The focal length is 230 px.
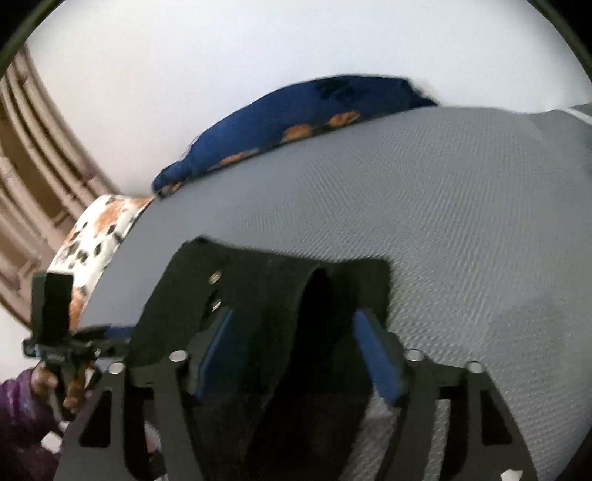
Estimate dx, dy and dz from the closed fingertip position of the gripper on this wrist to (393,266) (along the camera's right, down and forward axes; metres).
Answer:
(0.080, -0.023, 0.047)

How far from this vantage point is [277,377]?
126mm

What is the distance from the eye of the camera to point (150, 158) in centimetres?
73.4

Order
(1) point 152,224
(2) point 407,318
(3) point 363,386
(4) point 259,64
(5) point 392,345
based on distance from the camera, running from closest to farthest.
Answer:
(5) point 392,345 → (3) point 363,386 → (2) point 407,318 → (4) point 259,64 → (1) point 152,224

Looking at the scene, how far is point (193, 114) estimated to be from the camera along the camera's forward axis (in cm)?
55.2

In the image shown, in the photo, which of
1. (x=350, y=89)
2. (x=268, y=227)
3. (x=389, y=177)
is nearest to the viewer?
(x=389, y=177)

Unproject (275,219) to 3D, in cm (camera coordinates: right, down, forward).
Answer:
(-2.5, -3.9, 29.3)

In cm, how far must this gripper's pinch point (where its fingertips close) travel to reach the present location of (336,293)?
4.9

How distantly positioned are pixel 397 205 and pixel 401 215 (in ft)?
0.051

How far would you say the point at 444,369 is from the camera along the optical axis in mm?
65

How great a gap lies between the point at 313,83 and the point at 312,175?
0.750 ft

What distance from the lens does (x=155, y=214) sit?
0.633 metres

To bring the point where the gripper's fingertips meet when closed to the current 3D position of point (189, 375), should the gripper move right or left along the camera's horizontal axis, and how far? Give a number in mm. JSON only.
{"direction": "left", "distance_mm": 39}

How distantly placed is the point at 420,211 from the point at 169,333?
274 millimetres

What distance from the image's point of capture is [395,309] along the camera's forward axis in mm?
152

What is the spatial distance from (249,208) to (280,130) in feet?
0.687

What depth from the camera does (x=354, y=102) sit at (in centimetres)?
35.5

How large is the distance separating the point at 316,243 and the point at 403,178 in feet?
0.434

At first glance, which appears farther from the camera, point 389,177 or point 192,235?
point 192,235

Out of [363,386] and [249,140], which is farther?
[249,140]

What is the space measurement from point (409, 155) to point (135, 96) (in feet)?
2.788

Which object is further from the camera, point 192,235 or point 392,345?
point 192,235

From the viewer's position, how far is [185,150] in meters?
0.664

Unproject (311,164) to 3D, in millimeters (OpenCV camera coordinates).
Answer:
(27, -139, 353)

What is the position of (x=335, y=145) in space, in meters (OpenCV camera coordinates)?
(0.071, -0.180, 0.362)

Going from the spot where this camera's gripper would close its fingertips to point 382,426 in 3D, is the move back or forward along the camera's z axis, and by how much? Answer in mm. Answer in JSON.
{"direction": "back", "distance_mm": 28}

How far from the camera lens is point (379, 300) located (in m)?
0.155
